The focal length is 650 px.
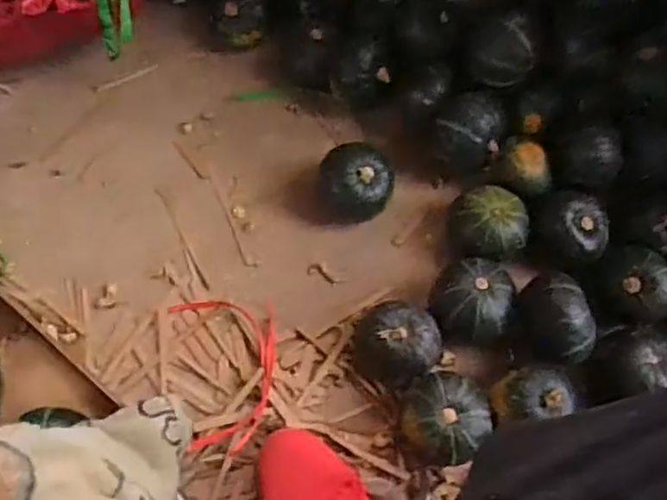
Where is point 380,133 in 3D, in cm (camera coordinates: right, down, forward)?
(5.3, -13.3, 73.5)

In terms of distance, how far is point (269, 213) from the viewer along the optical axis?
2.296 ft

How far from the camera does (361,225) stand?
2.275 ft

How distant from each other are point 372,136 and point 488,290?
235mm

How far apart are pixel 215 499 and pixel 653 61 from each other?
63.0 centimetres

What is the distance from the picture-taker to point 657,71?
69.5 cm

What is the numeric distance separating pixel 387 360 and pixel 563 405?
16.5 centimetres

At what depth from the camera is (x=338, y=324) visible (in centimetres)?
64.6

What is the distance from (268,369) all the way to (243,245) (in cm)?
14.2

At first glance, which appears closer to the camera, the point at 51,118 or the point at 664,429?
the point at 664,429

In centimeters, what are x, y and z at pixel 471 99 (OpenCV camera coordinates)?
(14.7, -16.0, 68.7)

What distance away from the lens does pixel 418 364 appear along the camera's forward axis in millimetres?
591

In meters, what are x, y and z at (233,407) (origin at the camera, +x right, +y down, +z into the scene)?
(-0.094, 0.148, 0.607)

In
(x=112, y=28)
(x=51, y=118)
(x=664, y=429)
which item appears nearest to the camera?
(x=664, y=429)

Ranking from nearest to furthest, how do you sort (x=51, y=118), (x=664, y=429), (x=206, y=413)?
(x=664, y=429) → (x=206, y=413) → (x=51, y=118)

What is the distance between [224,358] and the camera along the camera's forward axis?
0.631 meters

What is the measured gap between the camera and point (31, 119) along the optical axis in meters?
0.748

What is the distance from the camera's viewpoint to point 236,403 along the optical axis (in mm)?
609

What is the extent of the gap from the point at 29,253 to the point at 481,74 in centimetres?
51.3

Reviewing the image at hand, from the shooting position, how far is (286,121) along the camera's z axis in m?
0.765

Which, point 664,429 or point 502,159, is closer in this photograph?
point 664,429

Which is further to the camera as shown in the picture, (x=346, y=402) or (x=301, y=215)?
(x=301, y=215)

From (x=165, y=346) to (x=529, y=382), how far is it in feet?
1.136
